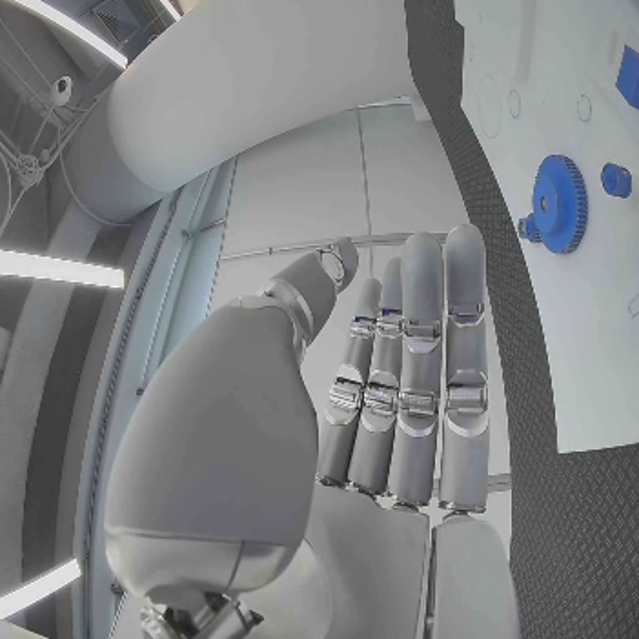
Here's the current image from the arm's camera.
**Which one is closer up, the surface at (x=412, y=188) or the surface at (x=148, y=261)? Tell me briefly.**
Looks like the surface at (x=412, y=188).

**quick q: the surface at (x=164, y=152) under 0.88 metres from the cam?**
No

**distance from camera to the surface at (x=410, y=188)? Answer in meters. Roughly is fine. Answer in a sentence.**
Its depth is about 1.2 metres.

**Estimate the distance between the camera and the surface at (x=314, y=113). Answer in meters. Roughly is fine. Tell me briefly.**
About 1.2 metres.

